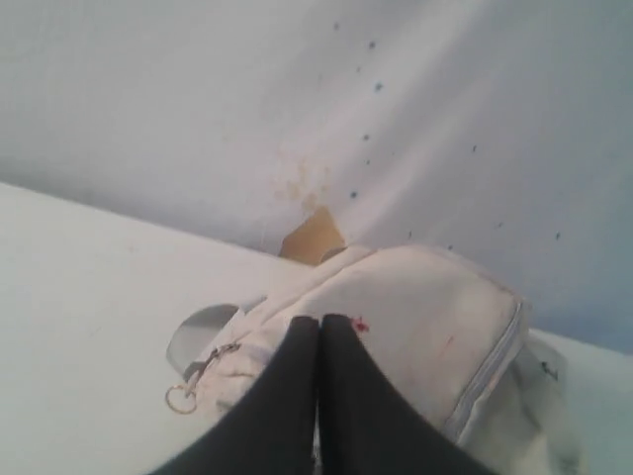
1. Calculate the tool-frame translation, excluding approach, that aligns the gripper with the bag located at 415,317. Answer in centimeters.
Go 10.6cm right and 21.3cm down.
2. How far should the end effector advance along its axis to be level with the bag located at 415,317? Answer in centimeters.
Something like 35.0cm.
